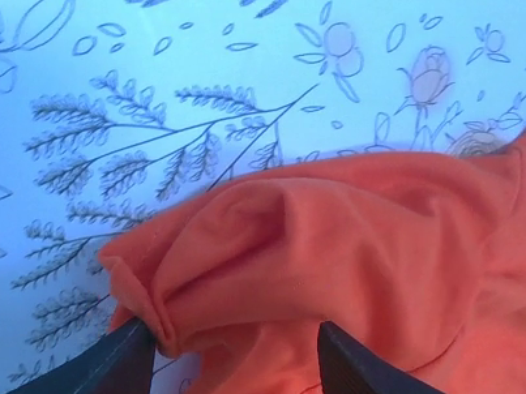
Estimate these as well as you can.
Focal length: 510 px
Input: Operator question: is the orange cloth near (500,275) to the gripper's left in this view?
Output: no
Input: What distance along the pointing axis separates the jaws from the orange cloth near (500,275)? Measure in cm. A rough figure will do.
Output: 4 centimetres
